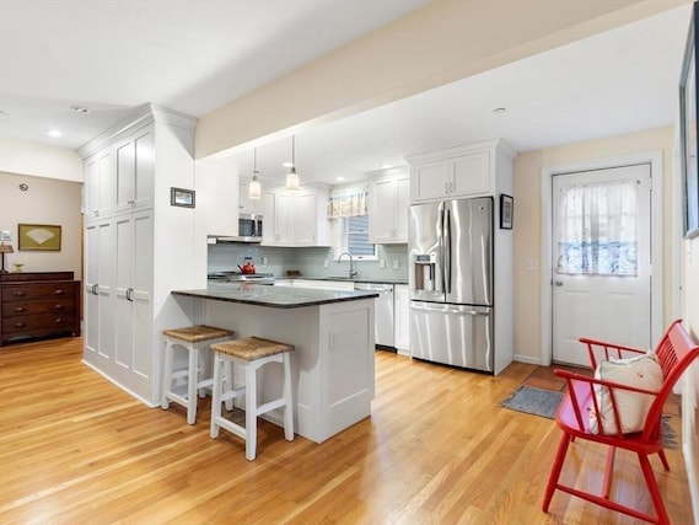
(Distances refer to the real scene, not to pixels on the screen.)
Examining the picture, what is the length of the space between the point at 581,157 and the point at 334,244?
11.4ft

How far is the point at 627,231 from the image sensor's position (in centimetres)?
395

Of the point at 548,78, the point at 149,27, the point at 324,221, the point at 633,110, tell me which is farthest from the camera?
the point at 324,221

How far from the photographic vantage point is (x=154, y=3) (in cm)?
185

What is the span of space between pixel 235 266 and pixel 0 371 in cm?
292

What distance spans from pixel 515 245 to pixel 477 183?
947mm

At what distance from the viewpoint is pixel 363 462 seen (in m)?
2.25

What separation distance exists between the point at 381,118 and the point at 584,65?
1.44 m

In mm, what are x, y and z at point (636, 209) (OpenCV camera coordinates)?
(2761, -509, 3889)

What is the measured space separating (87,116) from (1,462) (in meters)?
2.65

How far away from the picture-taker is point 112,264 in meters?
3.62

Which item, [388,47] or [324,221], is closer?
[388,47]

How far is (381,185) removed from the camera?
5.20m

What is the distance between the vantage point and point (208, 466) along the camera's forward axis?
2.16 m

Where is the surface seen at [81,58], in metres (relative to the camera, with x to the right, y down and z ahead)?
(-1.65, -1.26, 2.35)

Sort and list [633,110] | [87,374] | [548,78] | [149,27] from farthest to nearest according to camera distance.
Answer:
[87,374] → [633,110] → [548,78] → [149,27]

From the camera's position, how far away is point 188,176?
3.28 metres

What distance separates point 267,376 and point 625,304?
11.5 ft

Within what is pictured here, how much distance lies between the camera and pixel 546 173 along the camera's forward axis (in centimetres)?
428

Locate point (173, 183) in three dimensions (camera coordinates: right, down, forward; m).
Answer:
(-1.45, -0.65, 3.16)

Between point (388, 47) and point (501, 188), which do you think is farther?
point (501, 188)

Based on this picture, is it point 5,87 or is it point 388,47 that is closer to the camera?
point 388,47

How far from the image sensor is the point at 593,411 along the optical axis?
1.78 m
